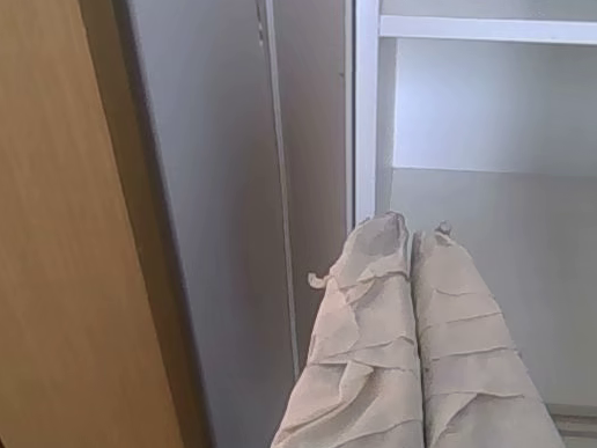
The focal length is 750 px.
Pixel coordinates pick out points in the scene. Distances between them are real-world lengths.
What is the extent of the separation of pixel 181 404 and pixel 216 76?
0.821 feet

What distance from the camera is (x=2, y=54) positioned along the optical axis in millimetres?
400

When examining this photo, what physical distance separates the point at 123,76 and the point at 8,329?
0.208 m

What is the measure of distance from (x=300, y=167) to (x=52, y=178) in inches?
7.31

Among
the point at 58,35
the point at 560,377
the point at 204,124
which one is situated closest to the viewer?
the point at 58,35

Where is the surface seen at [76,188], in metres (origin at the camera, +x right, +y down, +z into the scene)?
(-0.128, -0.020, 0.447)

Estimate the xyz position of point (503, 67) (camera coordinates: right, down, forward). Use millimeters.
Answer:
(276, -209, 1031)

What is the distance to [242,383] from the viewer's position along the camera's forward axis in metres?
0.707

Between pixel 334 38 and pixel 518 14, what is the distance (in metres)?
0.182

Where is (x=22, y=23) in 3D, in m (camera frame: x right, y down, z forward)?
(-0.136, -0.098, 0.388)

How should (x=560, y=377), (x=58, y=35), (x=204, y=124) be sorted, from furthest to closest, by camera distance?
(x=560, y=377)
(x=204, y=124)
(x=58, y=35)

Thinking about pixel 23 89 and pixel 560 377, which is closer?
pixel 23 89

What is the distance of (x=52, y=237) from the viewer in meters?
0.473

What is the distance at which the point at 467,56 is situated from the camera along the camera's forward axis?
40.46 inches

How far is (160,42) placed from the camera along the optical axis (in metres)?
0.504

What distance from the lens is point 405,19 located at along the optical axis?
23.25 inches

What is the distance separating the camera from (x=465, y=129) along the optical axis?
1099 mm

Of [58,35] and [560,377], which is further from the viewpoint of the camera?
[560,377]

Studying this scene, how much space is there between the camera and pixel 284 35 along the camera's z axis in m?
0.504

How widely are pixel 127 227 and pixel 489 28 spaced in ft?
1.059

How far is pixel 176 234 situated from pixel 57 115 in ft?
0.653

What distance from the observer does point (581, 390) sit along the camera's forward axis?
0.842 m

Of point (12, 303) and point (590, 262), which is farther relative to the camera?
point (590, 262)
